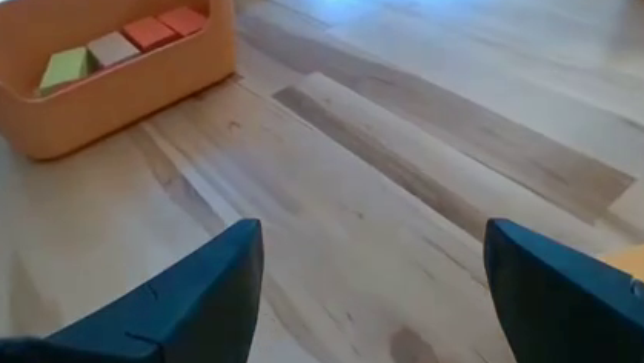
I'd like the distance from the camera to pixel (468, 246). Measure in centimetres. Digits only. 24.6
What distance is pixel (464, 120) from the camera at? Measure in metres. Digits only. 0.317
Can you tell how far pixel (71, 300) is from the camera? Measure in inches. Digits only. 10.5
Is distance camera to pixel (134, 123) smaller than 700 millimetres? Yes.
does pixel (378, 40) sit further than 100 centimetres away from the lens No.
